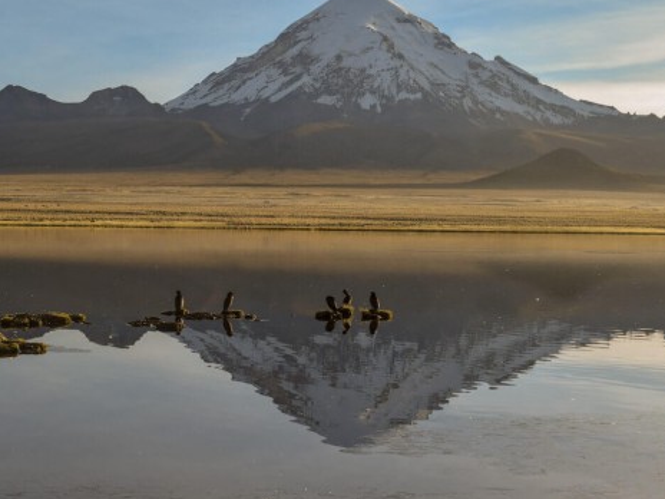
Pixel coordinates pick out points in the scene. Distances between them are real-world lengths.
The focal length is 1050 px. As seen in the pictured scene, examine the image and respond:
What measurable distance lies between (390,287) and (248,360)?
17.7 m

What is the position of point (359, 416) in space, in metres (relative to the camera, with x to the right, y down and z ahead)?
(0.52, 3.28, 20.74)

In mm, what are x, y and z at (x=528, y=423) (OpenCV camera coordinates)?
(3717, 3309, 19988)

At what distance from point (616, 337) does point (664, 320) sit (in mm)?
4905

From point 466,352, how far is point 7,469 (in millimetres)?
15036

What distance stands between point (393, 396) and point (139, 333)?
1076 centimetres

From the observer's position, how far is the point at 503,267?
179 ft

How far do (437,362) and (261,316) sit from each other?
9.54 meters

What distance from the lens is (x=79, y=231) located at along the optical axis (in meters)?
74.2

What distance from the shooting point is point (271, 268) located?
50366 millimetres

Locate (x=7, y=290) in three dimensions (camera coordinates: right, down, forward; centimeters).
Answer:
(-1224, 154, 4011)

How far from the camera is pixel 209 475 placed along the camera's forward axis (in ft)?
53.4

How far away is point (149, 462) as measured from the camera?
1692cm

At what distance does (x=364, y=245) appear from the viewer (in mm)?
66351

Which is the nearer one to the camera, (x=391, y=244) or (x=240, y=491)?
(x=240, y=491)

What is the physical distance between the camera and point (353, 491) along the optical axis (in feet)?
51.0

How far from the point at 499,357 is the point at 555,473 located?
1120 cm

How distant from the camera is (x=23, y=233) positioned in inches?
2837

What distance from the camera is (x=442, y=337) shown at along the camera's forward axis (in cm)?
3104

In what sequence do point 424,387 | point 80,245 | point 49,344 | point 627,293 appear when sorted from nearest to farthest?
point 424,387
point 49,344
point 627,293
point 80,245

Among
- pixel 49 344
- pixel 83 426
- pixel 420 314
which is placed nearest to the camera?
pixel 83 426

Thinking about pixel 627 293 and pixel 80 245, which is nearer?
pixel 627 293

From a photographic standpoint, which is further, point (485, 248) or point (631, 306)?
point (485, 248)
